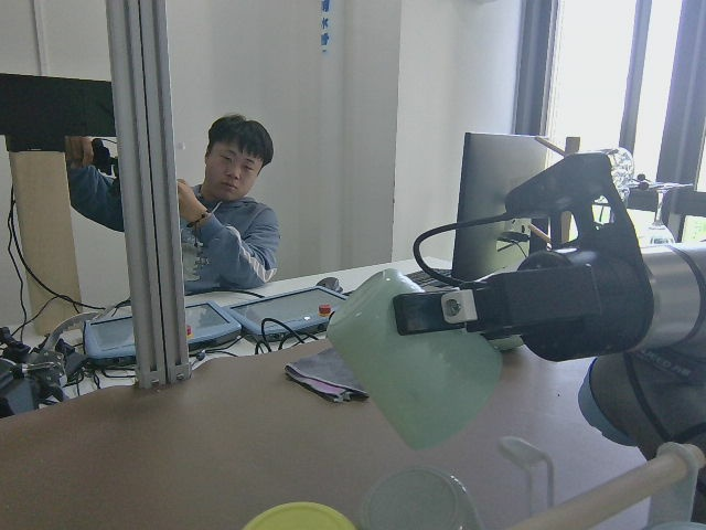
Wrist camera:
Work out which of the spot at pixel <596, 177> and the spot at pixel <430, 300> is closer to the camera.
The spot at pixel <430, 300>
